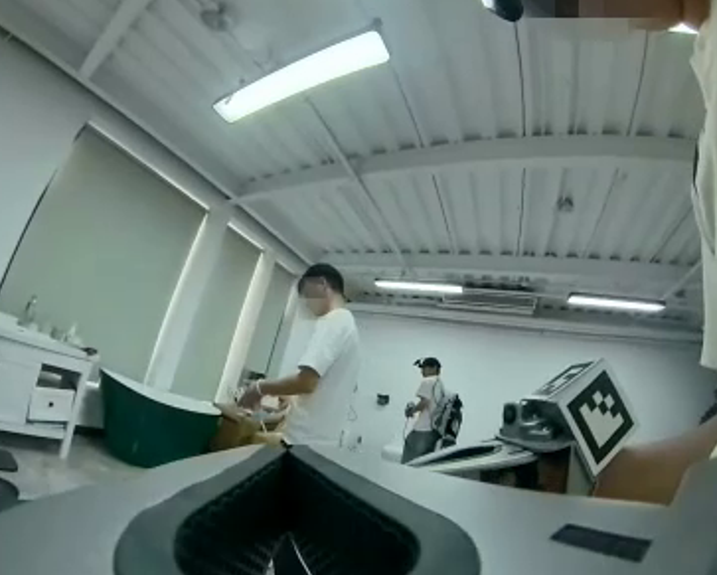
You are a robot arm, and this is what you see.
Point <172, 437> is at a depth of 2.0 metres.
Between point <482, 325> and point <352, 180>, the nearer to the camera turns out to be point <352, 180>.
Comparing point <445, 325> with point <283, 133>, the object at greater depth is point <445, 325>.
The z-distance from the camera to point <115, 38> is 1.3 metres.
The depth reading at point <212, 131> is 2.4 metres.
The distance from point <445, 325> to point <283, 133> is 3.8 metres.
